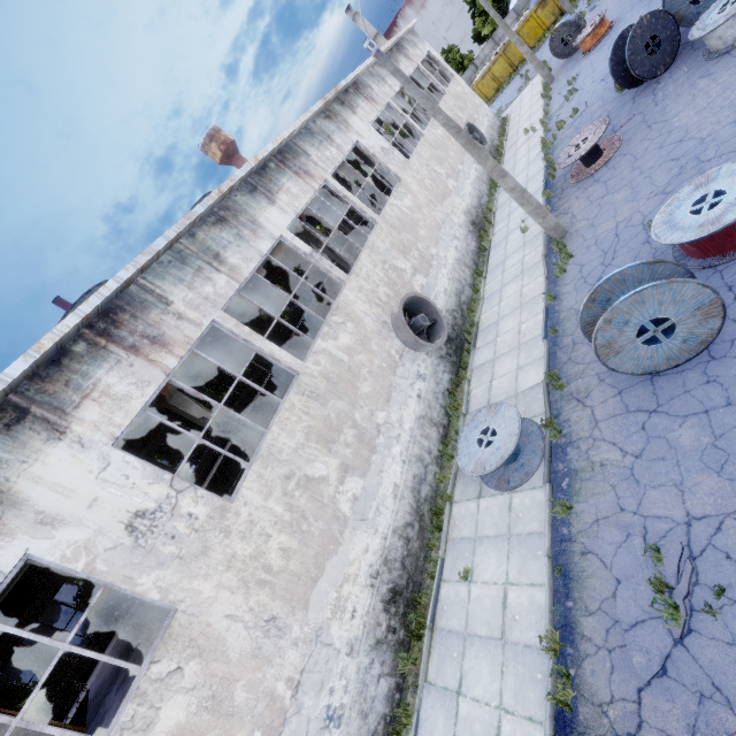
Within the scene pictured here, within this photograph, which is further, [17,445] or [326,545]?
[326,545]

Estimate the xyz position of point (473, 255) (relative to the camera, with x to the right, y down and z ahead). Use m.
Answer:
(5.25, -5.60, 18.38)

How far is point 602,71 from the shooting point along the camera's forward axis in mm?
18953

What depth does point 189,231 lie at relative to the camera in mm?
10078

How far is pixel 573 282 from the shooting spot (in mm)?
11383

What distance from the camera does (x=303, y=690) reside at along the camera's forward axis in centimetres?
729

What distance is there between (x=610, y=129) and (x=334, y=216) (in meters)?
27.3

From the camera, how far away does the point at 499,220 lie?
19266 millimetres

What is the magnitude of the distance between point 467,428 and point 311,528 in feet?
15.9

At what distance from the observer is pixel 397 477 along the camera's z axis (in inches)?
416

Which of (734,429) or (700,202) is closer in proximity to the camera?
(734,429)

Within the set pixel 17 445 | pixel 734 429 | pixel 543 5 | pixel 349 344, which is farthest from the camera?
pixel 543 5

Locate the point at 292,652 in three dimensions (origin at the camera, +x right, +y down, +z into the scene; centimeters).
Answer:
(-153, 577, 746)

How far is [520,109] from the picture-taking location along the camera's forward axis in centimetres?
2838

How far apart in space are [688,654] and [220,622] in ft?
24.6

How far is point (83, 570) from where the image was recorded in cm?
628

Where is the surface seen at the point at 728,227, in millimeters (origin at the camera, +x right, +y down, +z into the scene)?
(7122, -2783, 7270)

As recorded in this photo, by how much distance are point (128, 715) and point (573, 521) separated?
8.40m

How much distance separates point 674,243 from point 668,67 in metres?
11.3

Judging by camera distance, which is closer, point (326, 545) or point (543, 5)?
point (326, 545)

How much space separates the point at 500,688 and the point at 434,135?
2477cm

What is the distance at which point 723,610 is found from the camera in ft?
16.1

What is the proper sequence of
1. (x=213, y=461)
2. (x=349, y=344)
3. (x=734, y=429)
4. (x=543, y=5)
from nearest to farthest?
1. (x=734, y=429)
2. (x=349, y=344)
3. (x=213, y=461)
4. (x=543, y=5)
